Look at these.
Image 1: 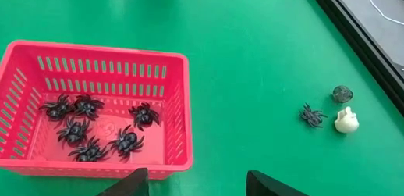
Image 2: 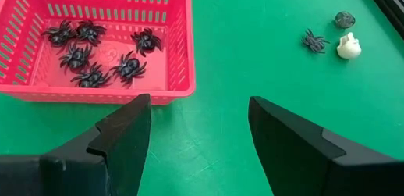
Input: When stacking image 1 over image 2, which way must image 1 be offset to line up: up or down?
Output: Up.
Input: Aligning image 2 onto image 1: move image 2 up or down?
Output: Down.
